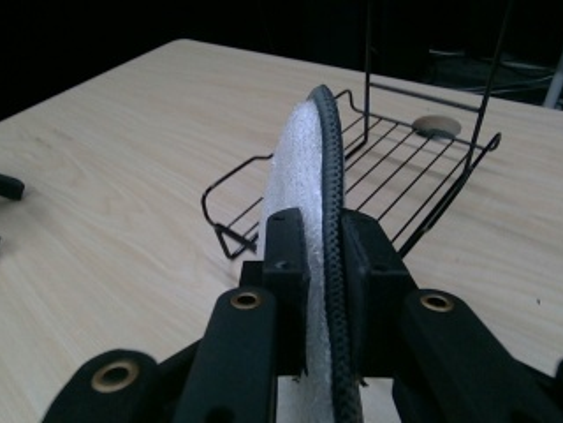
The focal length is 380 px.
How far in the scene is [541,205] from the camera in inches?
11.86

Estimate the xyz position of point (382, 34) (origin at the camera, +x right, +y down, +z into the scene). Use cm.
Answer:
(34.9, -61.0, 131.3)

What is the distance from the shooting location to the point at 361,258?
0.078 m

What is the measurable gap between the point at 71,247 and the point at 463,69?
1.722m

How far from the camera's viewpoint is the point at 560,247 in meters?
0.270

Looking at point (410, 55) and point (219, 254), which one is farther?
point (410, 55)

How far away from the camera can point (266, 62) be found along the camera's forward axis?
1.910ft

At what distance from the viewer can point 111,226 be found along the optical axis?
35.8 centimetres

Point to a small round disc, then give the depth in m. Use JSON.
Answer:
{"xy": [437, 126], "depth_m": 0.399}

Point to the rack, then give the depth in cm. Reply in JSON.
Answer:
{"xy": [402, 159], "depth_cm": 36.6}

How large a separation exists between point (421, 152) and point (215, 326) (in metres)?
0.349

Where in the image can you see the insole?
(305,163)

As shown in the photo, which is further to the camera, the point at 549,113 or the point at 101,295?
the point at 549,113

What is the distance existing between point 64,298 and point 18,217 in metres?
0.146

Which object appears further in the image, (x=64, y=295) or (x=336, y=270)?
(x=64, y=295)

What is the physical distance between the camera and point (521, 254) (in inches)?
10.68

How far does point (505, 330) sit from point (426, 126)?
0.767ft

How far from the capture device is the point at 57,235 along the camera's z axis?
36.0cm

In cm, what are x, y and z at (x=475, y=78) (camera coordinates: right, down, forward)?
(79.3, -54.2, 155.2)

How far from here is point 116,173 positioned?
1.383 feet
